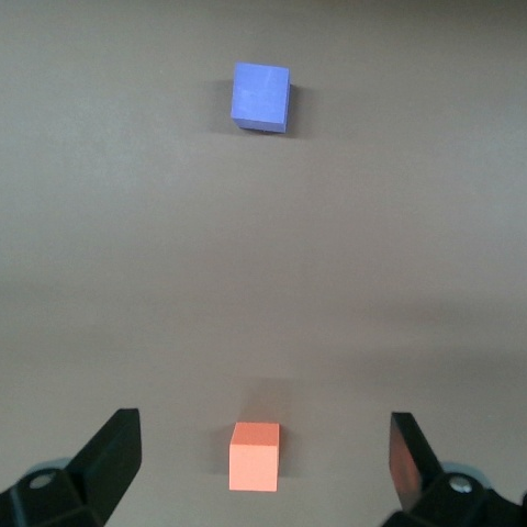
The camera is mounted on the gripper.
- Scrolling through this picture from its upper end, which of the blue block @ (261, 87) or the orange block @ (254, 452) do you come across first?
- the blue block
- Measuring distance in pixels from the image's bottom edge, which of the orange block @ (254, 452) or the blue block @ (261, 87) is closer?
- the orange block
